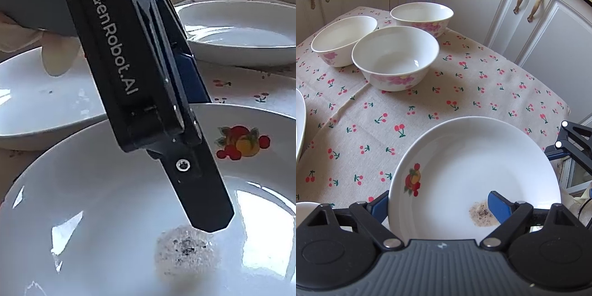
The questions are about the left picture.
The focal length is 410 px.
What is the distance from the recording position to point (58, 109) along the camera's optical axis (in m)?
0.322

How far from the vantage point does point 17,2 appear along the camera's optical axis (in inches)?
7.00

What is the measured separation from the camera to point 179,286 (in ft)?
0.509

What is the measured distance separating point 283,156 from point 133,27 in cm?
11.6

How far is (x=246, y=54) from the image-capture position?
1.113ft

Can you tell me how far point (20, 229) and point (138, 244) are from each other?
51 millimetres

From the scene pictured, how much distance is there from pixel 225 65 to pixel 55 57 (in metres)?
0.214

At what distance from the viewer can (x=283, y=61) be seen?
0.352 m

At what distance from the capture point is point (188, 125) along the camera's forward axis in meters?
0.140

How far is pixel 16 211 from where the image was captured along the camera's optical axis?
0.162m

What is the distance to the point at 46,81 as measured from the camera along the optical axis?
37.0cm

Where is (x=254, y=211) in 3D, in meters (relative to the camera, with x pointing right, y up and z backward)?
(0.049, -0.028, -0.187)

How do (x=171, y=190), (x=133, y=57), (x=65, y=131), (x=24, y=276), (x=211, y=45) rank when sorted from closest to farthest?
(x=133, y=57)
(x=24, y=276)
(x=171, y=190)
(x=65, y=131)
(x=211, y=45)

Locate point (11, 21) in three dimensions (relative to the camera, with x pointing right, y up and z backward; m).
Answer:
(-0.063, 0.061, -0.181)

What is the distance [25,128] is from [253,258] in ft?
0.676

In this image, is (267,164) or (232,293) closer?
(232,293)

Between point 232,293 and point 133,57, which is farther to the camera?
point 232,293

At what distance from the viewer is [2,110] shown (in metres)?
0.334

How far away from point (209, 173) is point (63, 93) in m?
0.233

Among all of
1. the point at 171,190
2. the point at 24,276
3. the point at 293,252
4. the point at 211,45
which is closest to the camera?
the point at 24,276

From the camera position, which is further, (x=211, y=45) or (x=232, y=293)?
(x=211, y=45)

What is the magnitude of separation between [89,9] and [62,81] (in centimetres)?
25.6

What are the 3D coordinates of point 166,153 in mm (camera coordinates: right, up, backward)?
(6, -2, -141)
